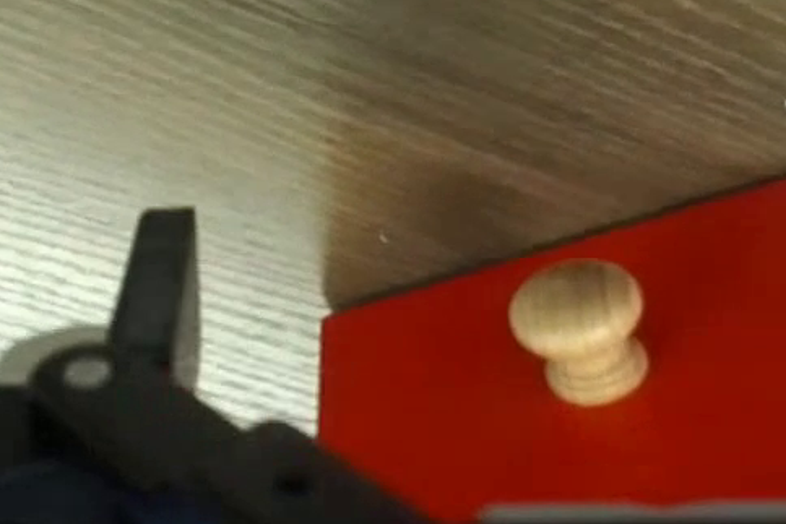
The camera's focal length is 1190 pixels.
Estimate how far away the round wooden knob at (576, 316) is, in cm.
21.8
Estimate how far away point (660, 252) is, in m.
0.251
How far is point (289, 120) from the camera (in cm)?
25.4
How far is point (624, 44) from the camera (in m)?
0.243
